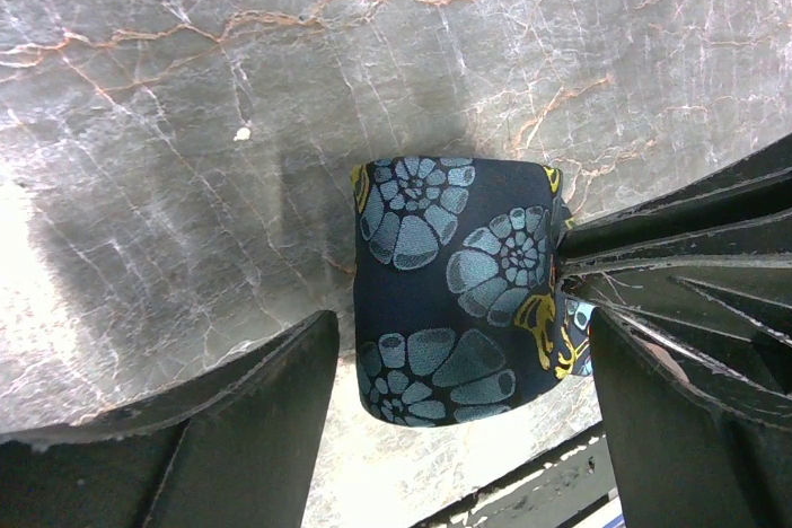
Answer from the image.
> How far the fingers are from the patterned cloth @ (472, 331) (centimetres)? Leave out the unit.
2.5
